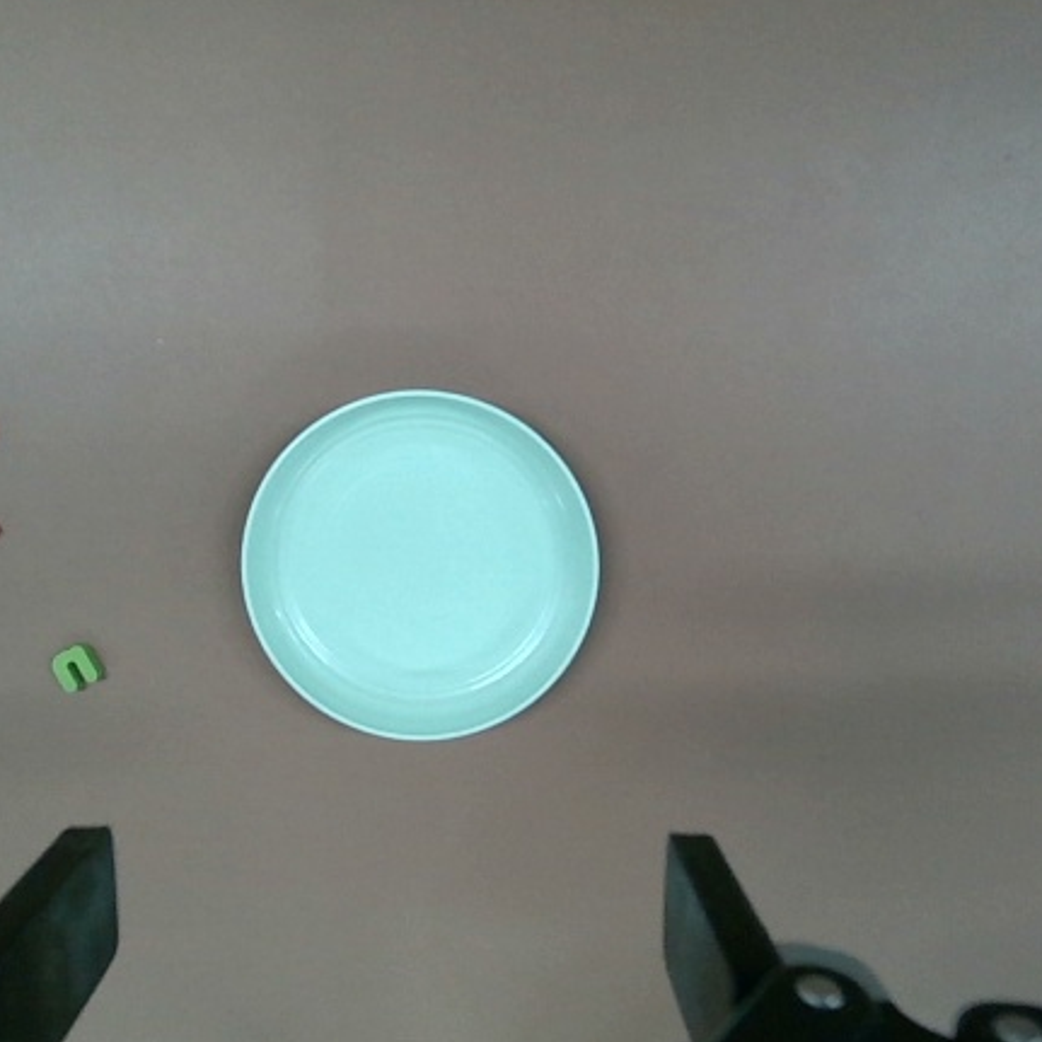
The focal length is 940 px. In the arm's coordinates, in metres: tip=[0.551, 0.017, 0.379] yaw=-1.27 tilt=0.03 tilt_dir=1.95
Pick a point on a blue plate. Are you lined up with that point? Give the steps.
Blue plate: at (419, 559)
Spot straight below the gripper: (453, 540)
Gap right in the image ≈ -0.019 m
Gap up in the image ≈ -0.011 m
Image right, in the arm's axes = (cos(yaw), sin(yaw)) = (cos(-1.27), sin(-1.27)) = (0.296, -0.955)
Image up, in the arm's axes = (-sin(yaw), cos(yaw)) = (0.955, 0.296)
Move = gap right × image right + gap up × image up = -0.019 × (0.296, -0.955) + (-0.011) × (0.955, 0.296) = (-0.016, 0.015) m
New position = tip + move = (0.551, 0.017) + (-0.016, 0.015) = (0.535, 0.032) m
Distance to move = √((-0.016)² + 0.015²) = 0.022 m
Lined up (within 0.02 m)? 0.022 ≥ 0.02, so no
